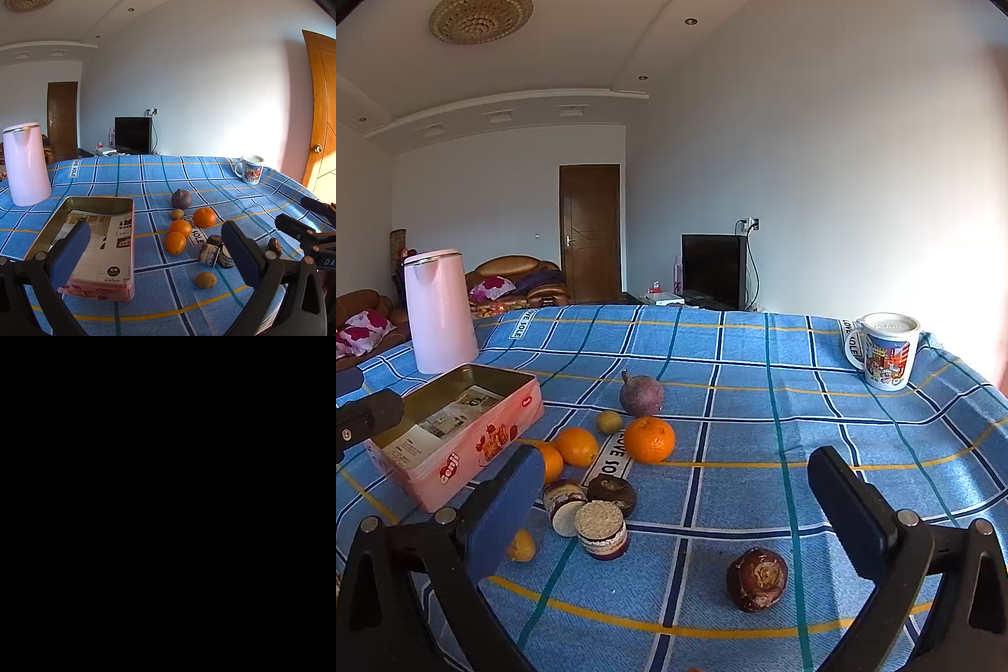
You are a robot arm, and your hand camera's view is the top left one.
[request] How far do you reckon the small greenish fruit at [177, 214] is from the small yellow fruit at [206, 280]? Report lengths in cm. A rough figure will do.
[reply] Around 17 centimetres.
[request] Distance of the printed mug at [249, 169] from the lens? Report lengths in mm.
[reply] Roughly 537 millimetres from the viewpoint.
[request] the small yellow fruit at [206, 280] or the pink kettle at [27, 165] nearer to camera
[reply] Should be the small yellow fruit.
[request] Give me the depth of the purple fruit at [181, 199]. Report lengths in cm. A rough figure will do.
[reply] I'd say 35 centimetres.
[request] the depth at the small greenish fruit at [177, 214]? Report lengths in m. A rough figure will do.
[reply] Roughly 0.32 metres from the viewpoint.
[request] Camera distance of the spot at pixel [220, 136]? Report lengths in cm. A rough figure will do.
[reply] 137 centimetres, roughly.
